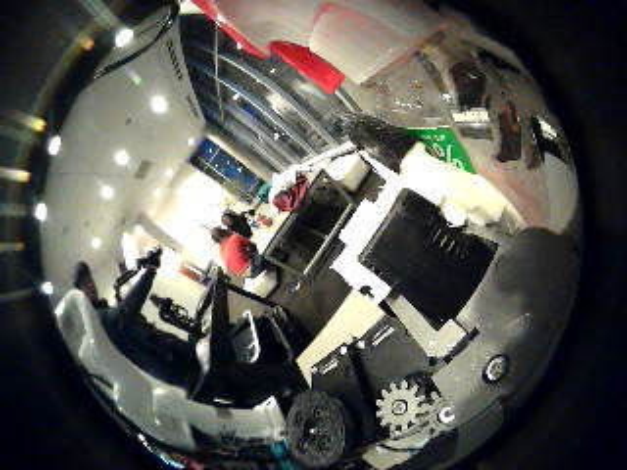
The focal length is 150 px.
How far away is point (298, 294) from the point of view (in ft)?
4.94

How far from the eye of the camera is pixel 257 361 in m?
0.51

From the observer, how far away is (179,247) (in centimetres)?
451.4

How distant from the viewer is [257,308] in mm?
1805

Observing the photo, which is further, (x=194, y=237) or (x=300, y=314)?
(x=194, y=237)

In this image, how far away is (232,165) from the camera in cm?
531.7

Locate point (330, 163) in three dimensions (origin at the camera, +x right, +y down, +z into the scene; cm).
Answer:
(27.6, -108.3, 222.3)

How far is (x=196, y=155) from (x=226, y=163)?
4.383 ft

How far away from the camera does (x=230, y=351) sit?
1.548 feet

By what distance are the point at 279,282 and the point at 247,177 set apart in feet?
17.19

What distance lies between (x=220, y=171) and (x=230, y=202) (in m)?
1.37

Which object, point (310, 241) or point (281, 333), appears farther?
point (310, 241)

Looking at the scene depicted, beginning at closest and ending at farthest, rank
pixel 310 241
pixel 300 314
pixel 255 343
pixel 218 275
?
pixel 255 343 → pixel 218 275 → pixel 300 314 → pixel 310 241

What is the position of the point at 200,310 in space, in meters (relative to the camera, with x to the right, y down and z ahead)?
(-0.992, 0.699, 1.017)

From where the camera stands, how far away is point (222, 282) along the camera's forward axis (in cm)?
95.4

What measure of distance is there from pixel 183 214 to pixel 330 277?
610.8 centimetres

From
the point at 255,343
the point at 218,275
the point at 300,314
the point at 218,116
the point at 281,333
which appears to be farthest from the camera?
the point at 218,116

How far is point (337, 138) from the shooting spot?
2.67 m

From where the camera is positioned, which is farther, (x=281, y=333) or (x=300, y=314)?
(x=300, y=314)

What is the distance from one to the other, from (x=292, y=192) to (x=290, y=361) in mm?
1222

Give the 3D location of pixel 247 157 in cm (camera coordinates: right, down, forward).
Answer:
(-227.6, -260.5, 463.1)

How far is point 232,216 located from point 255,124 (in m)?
3.00

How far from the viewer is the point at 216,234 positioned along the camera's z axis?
5.065 feet
